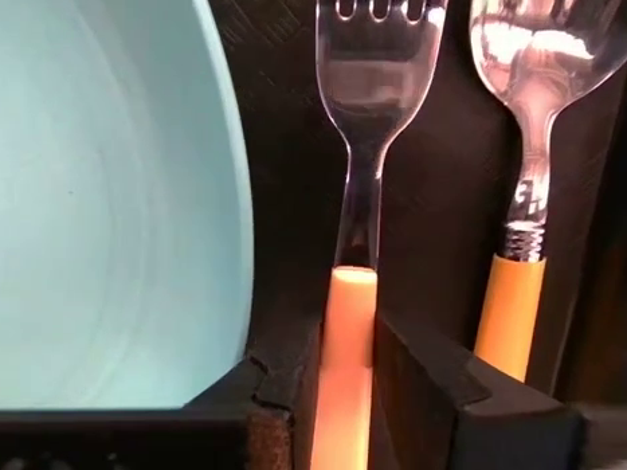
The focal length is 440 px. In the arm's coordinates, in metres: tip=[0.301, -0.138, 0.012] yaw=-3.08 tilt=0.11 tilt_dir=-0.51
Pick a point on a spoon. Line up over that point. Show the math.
Spoon: pixel (551, 44)
Spot straight below the gripper: (350, 316)
Gap right in the image ~ 0.044 m
Gap up in the image ~ 0.063 m
Image right, in the arm's axes = (cos(yaw), sin(yaw)) = (cos(-3.08), sin(-3.08)) = (-0.998, -0.062)
Image up, in the arm's axes = (-sin(yaw), cos(yaw)) = (0.062, -0.998)
Move = gap right * image right + gap up * image up = 0.044 * (-0.998, -0.062) + 0.063 * (0.062, -0.998) = (-0.040, -0.066) m
Target = tip + move = (0.301, -0.138) + (-0.040, -0.066) = (0.261, -0.204) m
Distance to move = sqrt((-0.040)**2 + (-0.066)**2) = 0.077 m
Lined up before moving (within 0.02 m)? 0.077 >= 0.02, so no
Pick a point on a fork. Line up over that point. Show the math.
Fork: pixel (377, 49)
Spot straight below the gripper: (350, 316)
Gap right in the image ~ 0.005 m
Gap up in the image ~ 0.063 m
Image right, in the arm's axes = (cos(yaw), sin(yaw)) = (cos(-3.08), sin(-3.08)) = (-0.998, -0.062)
Image up, in the arm's axes = (-sin(yaw), cos(yaw)) = (0.062, -0.998)
Move = gap right * image right + gap up * image up = 0.005 * (-0.998, -0.062) + 0.063 * (0.062, -0.998) = (-0.001, -0.063) m
Target = tip + move = (0.301, -0.138) + (-0.001, -0.063) = (0.300, -0.201) m
Distance to move = sqrt((-0.001)**2 + (-0.063)**2) = 0.063 m
Lined up before moving (within 0.02 m)? 0.063 >= 0.02, so no
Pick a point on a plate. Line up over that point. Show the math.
Plate: pixel (62, 199)
Spot straight below the gripper: (350, 316)
Gap right in the image ~ -0.081 m
Gap up in the image ~ 0.025 m
Image right, in the arm's axes = (cos(yaw), sin(yaw)) = (cos(-3.08), sin(-3.08)) = (-0.998, -0.062)
Image up, in the arm's axes = (-sin(yaw), cos(yaw)) = (0.062, -0.998)
Move = gap right * image right + gap up * image up = -0.081 * (-0.998, -0.062) + 0.025 * (0.062, -0.998) = (0.082, -0.020) m
Target = tip + move = (0.301, -0.138) + (0.082, -0.020) = (0.383, -0.158) m
Distance to move = sqrt(0.082**2 + (-0.020)**2) = 0.084 m
Lined up before moving (within 0.02 m)? 0.084 >= 0.02, so no
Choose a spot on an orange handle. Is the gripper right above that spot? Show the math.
Orange handle: pixel (506, 326)
Spot straight below the gripper: (350, 316)
Gap right in the image ~ 0.044 m
Gap up in the image ~ -0.009 m
Image right, in the arm's axes = (cos(yaw), sin(yaw)) = (cos(-3.08), sin(-3.08)) = (-0.998, -0.062)
Image up, in the arm's axes = (-sin(yaw), cos(yaw)) = (0.062, -0.998)
Move = gap right * image right + gap up * image up = 0.044 * (-0.998, -0.062) + (-0.009) * (0.062, -0.998) = (-0.044, 0.006) m
Target = tip + move = (0.301, -0.138) + (-0.044, 0.006) = (0.257, -0.132) m
Distance to move = sqrt((-0.044)**2 + 0.006**2) = 0.044 m
Lined up (within 0.02 m)? 0.044 >= 0.02, so no
